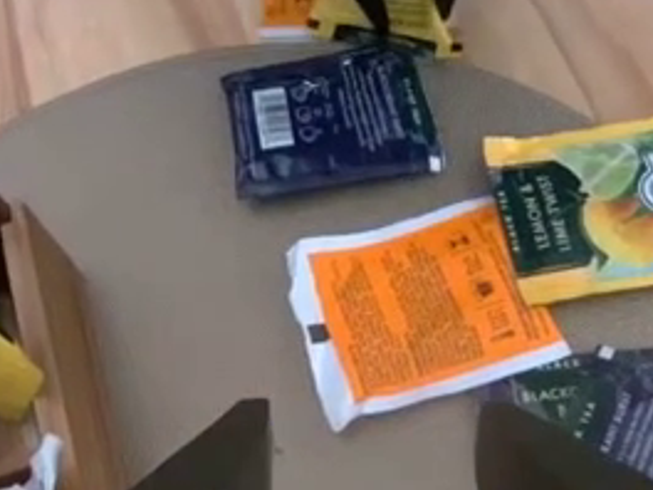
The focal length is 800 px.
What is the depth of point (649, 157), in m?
0.279
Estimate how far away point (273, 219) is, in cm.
29.3
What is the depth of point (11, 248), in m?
0.241
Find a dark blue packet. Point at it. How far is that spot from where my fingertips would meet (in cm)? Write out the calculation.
Where the fingertips would meet: pixel (384, 433), depth ~ 10.9 cm
Dark blue packet: pixel (332, 122), depth ~ 29.9 cm
Forward = object depth - fingertip depth = 29.9 - 10.9 = 19.0 cm
Right of the fingertips ~ -0.1 cm
Down from the fingertips ~ -8.4 cm
Distance = sqrt(forward**2 + right**2 + down**2) = sqrt(19.0**2 + (-0.1)**2 + (-8.4)**2) = 20.8 cm
